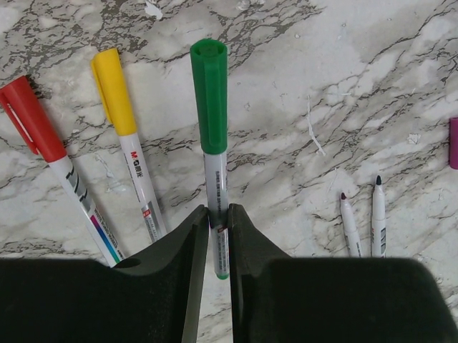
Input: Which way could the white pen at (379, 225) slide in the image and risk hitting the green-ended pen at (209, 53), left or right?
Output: left
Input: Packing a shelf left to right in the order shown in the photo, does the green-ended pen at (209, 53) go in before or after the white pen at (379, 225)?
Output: before
